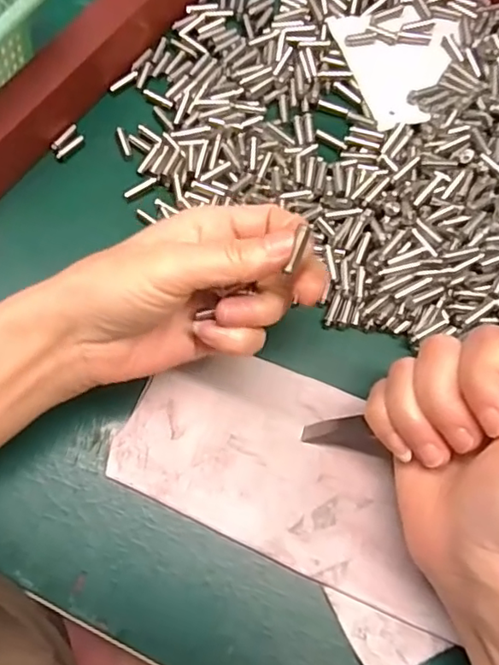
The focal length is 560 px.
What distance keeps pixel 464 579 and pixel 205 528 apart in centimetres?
11.0

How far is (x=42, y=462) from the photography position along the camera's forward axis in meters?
0.267

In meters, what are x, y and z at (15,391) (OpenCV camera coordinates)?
(-0.101, 0.025, 0.226)

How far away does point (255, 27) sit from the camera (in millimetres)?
370

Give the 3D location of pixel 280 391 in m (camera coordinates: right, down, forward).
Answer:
(0.012, 0.029, 0.293)

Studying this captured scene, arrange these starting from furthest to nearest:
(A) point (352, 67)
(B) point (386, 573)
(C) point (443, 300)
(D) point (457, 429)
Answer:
(A) point (352, 67) → (C) point (443, 300) → (B) point (386, 573) → (D) point (457, 429)

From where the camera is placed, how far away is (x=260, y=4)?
0.378 metres

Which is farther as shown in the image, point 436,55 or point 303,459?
point 436,55

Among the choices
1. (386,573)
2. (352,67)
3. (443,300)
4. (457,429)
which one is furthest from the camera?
(352,67)

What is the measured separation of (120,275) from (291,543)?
149mm

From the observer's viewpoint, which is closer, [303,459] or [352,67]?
[303,459]

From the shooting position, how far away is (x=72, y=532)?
0.261 m

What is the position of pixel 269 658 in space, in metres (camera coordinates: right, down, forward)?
(0.005, 0.142, 0.254)

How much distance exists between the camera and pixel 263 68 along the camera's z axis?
1.163 ft

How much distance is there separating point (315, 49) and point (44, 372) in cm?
27.3

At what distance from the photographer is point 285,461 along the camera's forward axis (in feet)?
0.929

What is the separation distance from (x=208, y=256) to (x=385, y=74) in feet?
0.707

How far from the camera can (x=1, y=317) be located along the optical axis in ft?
0.734

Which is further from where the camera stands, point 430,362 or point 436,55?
point 436,55

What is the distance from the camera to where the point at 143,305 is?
0.216m

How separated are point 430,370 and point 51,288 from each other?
0.515 ft

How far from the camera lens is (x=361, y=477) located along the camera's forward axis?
285mm

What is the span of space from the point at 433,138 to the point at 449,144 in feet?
0.035
